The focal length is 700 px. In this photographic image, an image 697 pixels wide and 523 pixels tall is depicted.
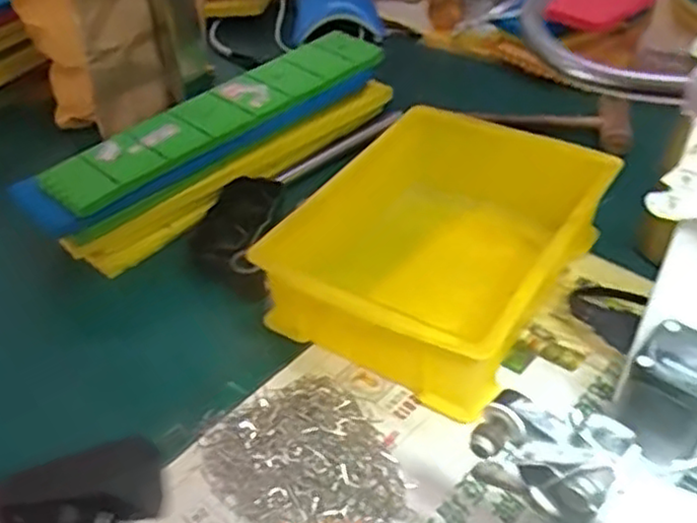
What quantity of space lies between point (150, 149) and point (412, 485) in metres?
0.340

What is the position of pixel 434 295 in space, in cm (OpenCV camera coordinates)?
(6.8, 2.7, 56.1)

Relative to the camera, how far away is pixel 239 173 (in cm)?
62.0

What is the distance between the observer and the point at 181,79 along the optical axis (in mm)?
644

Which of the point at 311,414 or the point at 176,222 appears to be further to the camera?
the point at 176,222

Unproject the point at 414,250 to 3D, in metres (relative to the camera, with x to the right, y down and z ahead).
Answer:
(0.053, -0.009, 0.579)

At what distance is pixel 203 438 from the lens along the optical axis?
44.2cm

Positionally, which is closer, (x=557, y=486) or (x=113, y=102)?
(x=557, y=486)

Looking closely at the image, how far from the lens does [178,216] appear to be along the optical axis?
1.939ft

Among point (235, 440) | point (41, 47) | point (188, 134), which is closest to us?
point (235, 440)

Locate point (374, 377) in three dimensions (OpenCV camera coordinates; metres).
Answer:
(0.018, 0.080, 0.485)

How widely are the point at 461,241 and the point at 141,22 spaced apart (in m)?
0.335

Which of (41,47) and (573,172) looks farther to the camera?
(41,47)

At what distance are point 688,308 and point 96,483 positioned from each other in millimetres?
297

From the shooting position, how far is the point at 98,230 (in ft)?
1.770

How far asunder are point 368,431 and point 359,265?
0.143m

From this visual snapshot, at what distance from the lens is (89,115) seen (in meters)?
0.726

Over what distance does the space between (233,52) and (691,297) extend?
63.5 cm

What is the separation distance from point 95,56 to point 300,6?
374 mm

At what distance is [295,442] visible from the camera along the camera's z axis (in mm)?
424

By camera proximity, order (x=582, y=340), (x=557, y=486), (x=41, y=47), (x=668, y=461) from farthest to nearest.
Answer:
1. (x=41, y=47)
2. (x=582, y=340)
3. (x=668, y=461)
4. (x=557, y=486)

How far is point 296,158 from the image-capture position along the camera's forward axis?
2.169 ft

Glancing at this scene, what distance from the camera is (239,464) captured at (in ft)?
1.397
